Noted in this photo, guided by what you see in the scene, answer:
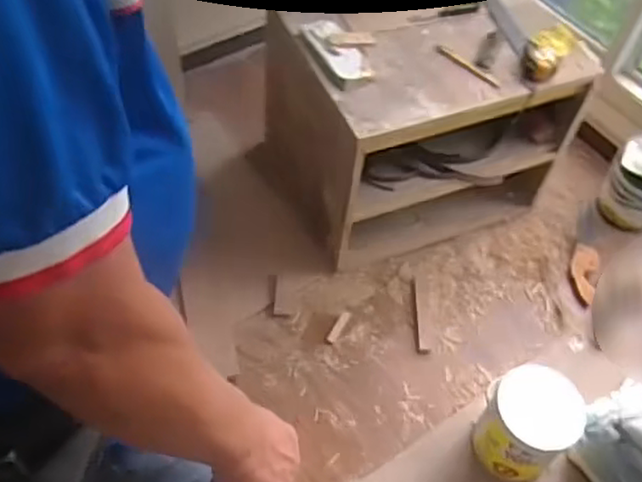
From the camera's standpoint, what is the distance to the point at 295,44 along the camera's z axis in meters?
1.45

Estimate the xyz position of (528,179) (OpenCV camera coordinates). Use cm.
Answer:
(53.3, -15.8, 174.8)

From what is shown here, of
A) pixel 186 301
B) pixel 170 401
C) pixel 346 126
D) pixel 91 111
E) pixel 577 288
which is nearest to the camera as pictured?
pixel 91 111

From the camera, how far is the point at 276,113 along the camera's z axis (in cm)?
174.0

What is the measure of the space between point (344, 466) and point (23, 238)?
1210 mm

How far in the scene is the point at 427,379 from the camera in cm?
151.4

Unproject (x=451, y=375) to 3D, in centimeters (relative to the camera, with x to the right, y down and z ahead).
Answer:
(29.2, 30.2, 152.5)

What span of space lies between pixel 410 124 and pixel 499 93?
20.0 cm

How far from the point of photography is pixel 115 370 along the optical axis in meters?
0.39

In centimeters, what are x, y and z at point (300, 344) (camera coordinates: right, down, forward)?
(-4.8, 23.8, 155.8)

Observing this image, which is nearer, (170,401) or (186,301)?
(170,401)

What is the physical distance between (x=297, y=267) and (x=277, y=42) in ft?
1.73

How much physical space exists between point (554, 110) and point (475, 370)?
0.62 m

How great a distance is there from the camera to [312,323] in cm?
159.5

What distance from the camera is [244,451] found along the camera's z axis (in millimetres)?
547

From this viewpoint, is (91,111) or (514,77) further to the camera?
(514,77)

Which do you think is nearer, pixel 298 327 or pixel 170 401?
pixel 170 401

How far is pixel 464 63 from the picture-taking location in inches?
56.89

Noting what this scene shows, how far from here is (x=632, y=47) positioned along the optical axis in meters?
1.85

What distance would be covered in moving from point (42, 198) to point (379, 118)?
109.5cm

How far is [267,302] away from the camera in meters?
1.57

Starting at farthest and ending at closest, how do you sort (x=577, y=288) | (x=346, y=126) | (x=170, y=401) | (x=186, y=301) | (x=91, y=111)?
(x=577, y=288) > (x=186, y=301) > (x=346, y=126) > (x=170, y=401) > (x=91, y=111)
